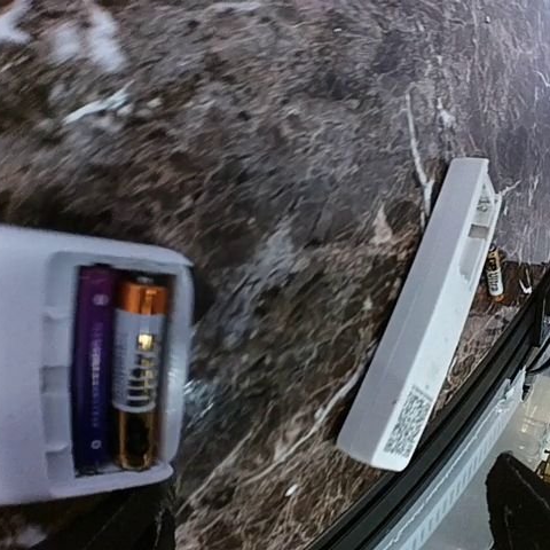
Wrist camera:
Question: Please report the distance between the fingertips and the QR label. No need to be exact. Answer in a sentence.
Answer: The fingertips are 0.06 meters from the QR label.

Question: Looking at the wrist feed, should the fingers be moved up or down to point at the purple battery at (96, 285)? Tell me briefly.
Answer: Direction: up.

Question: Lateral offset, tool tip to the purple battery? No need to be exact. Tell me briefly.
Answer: 0.04 meters to the left.

